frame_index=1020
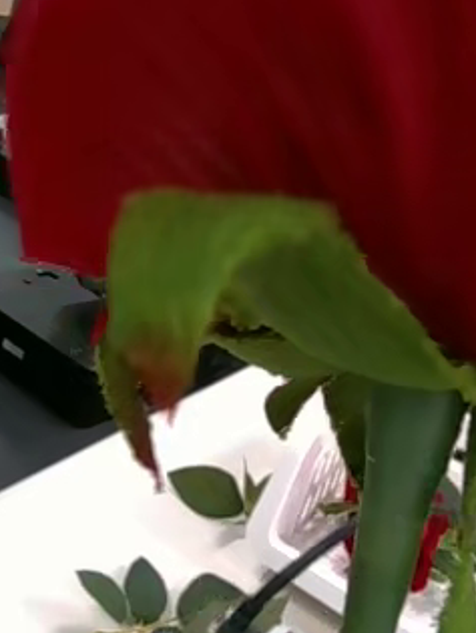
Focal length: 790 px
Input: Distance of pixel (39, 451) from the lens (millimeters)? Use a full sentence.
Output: In camera coordinates, pixel (39, 451) has a depth of 1972 mm.
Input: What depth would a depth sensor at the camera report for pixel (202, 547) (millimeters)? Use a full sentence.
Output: From the lens, pixel (202, 547) is about 626 mm away.
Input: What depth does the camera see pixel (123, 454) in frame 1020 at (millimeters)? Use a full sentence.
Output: The camera is separated from pixel (123, 454) in frame 1020 by 711 mm.
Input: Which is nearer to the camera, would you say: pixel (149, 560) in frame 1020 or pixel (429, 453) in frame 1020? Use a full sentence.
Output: Between pixel (149, 560) in frame 1020 and pixel (429, 453) in frame 1020, the one that comes first in depth is pixel (429, 453) in frame 1020.
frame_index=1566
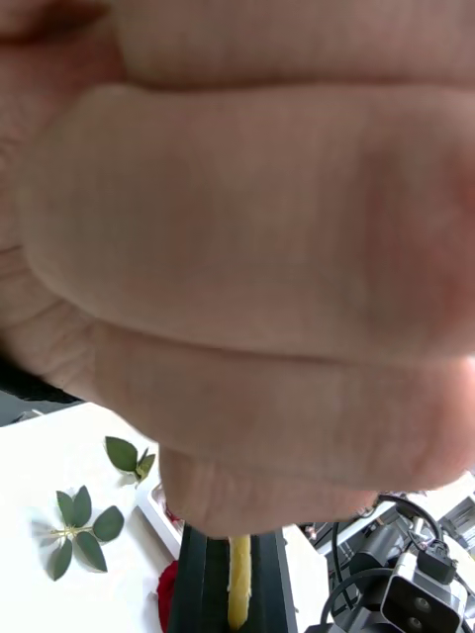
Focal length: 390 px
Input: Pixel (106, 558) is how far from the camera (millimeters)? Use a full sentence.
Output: The z-distance from the camera to pixel (106, 558) is 503 mm.
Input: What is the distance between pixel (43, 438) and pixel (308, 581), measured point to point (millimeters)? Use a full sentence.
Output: The 3D distance between pixel (43, 438) and pixel (308, 581) comes to 566 mm.
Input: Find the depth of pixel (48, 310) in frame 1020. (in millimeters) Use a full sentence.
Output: Along the camera's viewing axis, pixel (48, 310) in frame 1020 is 2329 mm out.
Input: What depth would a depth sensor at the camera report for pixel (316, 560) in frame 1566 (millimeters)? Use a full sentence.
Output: The camera's distance to pixel (316, 560) in frame 1566 comes out to 782 mm.
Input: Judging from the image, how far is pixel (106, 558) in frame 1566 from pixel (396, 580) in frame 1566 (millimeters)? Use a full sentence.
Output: Pixel (106, 558) in frame 1566 and pixel (396, 580) in frame 1566 sit about 408 mm from each other.
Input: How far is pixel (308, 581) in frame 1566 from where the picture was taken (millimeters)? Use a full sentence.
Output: Pixel (308, 581) in frame 1566 has a depth from the camera of 740 mm.
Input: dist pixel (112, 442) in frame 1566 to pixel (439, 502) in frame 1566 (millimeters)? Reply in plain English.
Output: Straight-line distance, pixel (112, 442) in frame 1566 to pixel (439, 502) in frame 1566: 2199 mm.
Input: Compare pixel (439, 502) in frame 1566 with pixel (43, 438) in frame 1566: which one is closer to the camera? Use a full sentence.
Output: Of pixel (43, 438) in frame 1566 and pixel (439, 502) in frame 1566, the one nearer the lens is pixel (43, 438) in frame 1566.
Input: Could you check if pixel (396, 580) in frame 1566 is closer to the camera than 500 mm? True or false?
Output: true
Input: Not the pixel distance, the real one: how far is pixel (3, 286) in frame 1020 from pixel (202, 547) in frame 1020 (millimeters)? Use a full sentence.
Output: Pixel (202, 547) in frame 1020 lies at a distance from pixel (3, 286) in frame 1020 of about 1912 mm.
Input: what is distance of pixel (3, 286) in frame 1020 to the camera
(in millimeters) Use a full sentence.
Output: The image puts pixel (3, 286) in frame 1020 at a depth of 2388 mm.
